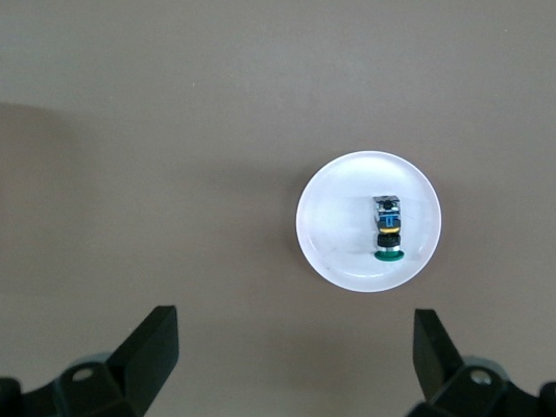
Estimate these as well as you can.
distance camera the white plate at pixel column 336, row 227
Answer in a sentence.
The white plate at pixel column 336, row 227 sits about 53.0 centimetres away.

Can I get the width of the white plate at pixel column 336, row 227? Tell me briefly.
About 18.5 centimetres across.

